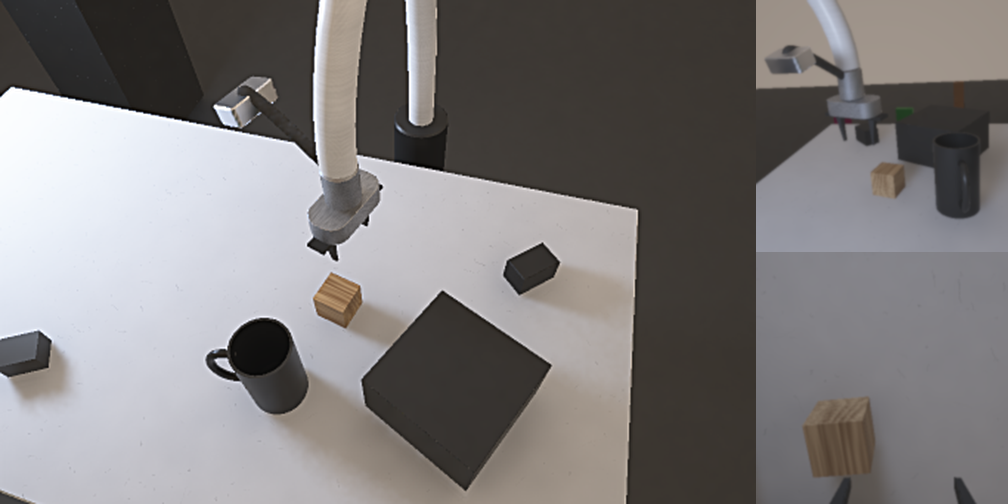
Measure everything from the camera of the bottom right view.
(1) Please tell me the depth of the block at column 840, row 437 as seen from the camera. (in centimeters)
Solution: 22.3 centimeters
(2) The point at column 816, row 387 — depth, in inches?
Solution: 10.2 inches
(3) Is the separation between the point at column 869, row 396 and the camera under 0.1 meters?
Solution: no
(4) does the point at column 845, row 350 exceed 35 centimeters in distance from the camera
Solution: no
